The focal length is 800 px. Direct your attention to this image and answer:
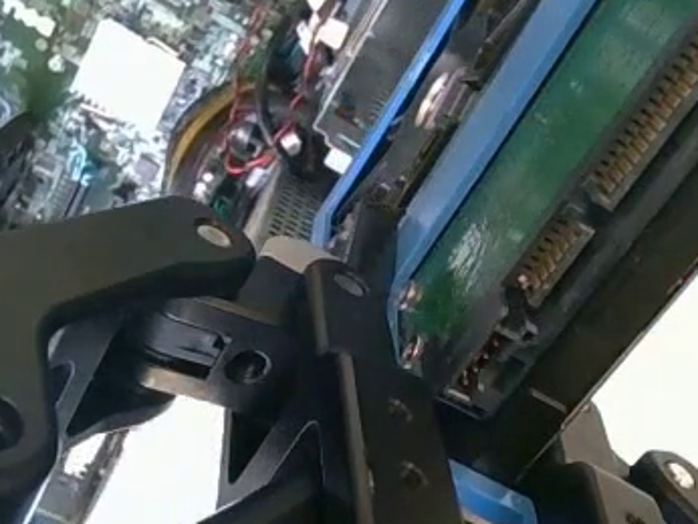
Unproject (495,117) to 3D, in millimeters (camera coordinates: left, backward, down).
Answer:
(-23, -128, -23)

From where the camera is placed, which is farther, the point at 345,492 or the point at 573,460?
the point at 573,460

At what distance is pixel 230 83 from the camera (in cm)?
37.8

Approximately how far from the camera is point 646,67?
0.322 feet

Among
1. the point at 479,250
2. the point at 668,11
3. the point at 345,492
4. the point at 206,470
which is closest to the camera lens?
the point at 345,492

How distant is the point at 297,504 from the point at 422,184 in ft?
0.268

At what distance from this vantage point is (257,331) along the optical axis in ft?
0.352

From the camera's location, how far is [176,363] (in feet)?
0.347

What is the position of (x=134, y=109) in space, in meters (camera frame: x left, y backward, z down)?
(0.114, -0.440, -0.081)

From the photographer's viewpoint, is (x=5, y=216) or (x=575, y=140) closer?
(x=575, y=140)

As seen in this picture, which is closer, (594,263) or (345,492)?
(345,492)

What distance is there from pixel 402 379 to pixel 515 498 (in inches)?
1.08

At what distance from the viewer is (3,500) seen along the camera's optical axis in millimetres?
65

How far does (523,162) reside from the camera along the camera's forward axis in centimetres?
11.7

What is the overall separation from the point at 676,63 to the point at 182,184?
31.2 cm

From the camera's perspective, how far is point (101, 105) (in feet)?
1.444

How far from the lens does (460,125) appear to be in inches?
5.75

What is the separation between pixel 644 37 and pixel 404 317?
5.7 centimetres

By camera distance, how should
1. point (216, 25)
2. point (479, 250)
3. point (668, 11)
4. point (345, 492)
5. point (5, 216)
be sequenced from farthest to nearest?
point (5, 216) > point (216, 25) > point (479, 250) > point (668, 11) > point (345, 492)

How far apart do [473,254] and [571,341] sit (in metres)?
0.022

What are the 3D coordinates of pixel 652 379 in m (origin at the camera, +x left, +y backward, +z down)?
(-0.212, -0.542, 0.082)

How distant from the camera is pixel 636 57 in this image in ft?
0.331
